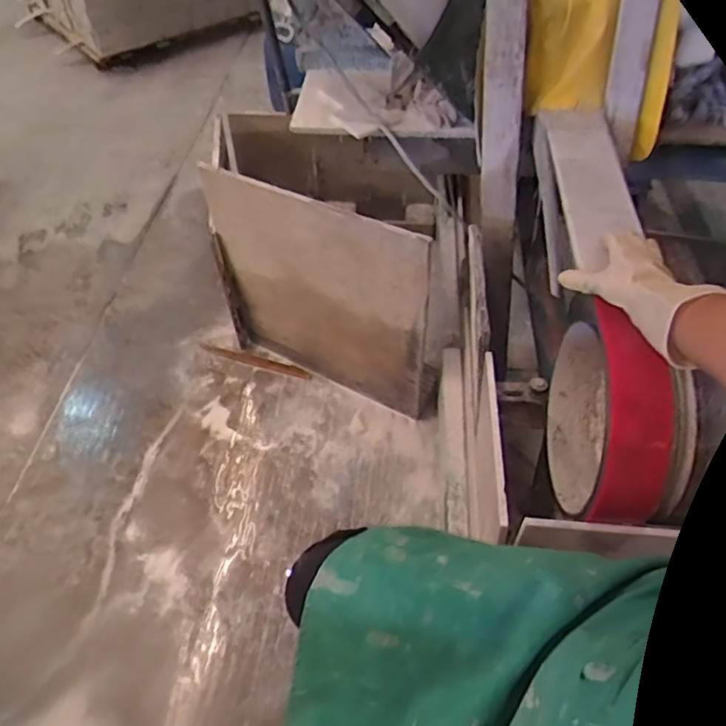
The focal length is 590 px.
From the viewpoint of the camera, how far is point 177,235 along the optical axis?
202.3 centimetres

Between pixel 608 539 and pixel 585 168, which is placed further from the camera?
pixel 585 168

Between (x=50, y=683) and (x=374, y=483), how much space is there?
2.560 ft

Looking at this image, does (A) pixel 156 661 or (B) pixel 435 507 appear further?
(B) pixel 435 507

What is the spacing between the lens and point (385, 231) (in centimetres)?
108.0

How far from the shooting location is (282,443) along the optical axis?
4.930 ft

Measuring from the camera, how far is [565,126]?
95.9 centimetres

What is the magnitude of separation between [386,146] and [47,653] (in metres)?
1.238

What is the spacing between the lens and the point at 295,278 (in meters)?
1.332

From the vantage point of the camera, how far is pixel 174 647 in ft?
3.916

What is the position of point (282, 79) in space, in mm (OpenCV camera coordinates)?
(-184, -644, 1338)

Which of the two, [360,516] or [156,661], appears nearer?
[156,661]

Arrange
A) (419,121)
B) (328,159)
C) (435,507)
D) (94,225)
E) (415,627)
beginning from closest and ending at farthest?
(415,627) → (419,121) → (435,507) → (328,159) → (94,225)

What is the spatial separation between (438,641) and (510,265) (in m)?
0.849

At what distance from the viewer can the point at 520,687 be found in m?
0.485

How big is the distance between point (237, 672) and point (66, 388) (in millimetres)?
850

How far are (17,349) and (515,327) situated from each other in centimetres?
141.4

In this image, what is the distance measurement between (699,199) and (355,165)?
3.292 feet

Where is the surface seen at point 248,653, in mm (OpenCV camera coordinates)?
(-235, 595, 1205)

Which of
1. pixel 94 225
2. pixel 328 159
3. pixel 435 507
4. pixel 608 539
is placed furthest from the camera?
pixel 94 225

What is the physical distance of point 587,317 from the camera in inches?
42.45

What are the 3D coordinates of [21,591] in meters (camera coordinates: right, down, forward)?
(-0.734, 0.491, 1.265)

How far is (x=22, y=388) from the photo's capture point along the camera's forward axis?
1.566 m
